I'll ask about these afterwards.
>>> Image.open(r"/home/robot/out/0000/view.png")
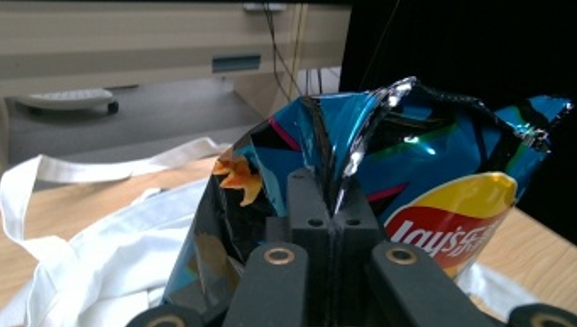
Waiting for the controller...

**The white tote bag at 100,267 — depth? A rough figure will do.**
1 foot

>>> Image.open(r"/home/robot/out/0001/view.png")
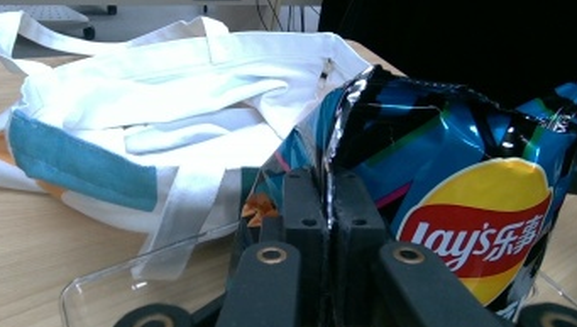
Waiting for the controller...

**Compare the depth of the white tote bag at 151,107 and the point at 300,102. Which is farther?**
the point at 300,102

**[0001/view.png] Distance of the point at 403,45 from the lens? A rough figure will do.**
5 feet

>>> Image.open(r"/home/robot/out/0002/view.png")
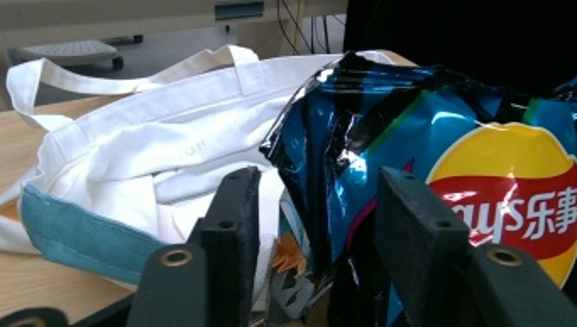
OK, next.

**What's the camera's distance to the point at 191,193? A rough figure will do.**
1 foot

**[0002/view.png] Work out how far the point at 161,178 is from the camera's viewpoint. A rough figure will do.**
1 foot

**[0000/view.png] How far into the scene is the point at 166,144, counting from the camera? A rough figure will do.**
5 feet

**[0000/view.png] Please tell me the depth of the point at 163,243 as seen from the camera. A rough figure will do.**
1 foot

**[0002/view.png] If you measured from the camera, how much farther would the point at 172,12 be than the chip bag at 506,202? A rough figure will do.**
4 feet

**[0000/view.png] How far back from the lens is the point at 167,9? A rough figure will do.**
4 feet

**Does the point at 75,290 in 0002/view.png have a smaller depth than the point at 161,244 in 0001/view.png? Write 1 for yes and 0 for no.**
0

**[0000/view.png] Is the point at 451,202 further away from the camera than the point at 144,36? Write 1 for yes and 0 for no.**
0

